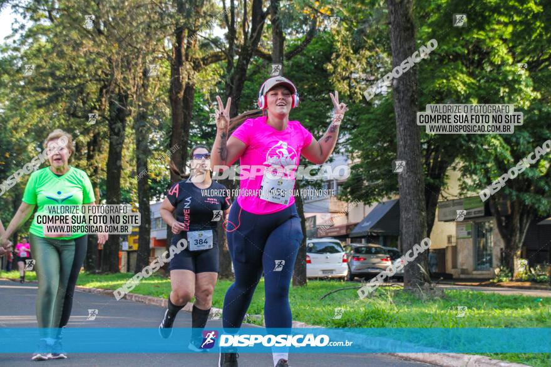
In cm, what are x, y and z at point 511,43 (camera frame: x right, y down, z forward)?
(513, -305, 1566)

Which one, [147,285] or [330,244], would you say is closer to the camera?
[147,285]

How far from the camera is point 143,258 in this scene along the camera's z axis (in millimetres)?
26094

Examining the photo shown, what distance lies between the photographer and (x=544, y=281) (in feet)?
84.6

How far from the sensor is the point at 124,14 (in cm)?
1875

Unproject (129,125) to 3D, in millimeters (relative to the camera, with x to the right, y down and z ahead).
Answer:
(-4994, -1998, 24719)

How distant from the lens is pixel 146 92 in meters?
22.1

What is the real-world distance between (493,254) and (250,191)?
103 ft

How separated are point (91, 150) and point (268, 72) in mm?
15755

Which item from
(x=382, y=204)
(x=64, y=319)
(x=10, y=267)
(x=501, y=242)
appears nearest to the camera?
(x=64, y=319)

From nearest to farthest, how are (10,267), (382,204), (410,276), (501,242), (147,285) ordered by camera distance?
(410,276)
(147,285)
(501,242)
(382,204)
(10,267)

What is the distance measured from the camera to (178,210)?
23.3ft

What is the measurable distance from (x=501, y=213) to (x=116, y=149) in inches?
616

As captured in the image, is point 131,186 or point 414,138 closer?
point 414,138

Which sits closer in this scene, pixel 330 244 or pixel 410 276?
pixel 410 276

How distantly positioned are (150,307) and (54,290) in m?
7.86

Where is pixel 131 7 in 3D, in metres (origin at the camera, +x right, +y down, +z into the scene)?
(-3.73, -4.57, 18.64)

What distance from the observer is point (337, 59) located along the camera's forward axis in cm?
2009

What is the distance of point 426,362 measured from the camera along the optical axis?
6652 mm

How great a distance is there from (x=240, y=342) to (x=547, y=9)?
34.9 feet

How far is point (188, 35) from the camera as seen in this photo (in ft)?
65.6

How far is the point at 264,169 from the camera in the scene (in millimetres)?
4852

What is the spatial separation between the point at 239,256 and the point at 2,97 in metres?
26.2
